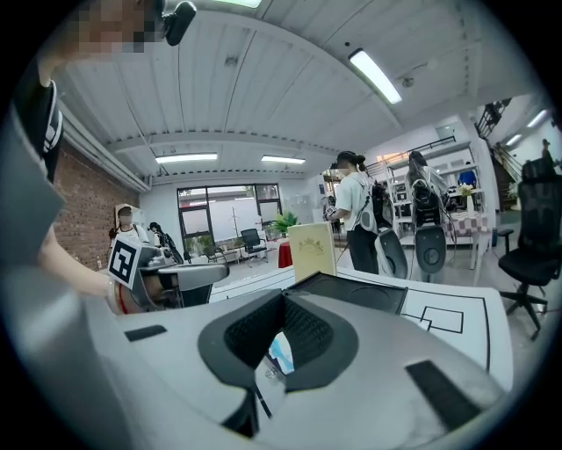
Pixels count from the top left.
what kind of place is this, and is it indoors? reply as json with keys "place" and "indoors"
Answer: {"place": "workshop or office-like room", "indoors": true}
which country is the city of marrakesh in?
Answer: marrakesh is in morocco.
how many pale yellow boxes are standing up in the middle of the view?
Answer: there's one pale yellow box standing there.
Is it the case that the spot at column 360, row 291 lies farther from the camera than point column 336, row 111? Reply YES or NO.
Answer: NO
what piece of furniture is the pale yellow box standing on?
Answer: a white table
